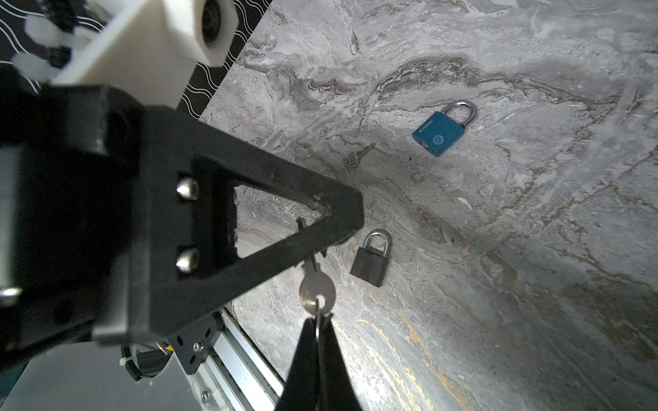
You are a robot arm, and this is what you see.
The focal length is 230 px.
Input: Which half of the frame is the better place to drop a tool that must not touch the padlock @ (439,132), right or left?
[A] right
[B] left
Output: B
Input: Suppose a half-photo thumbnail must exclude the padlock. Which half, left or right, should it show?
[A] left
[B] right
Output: A
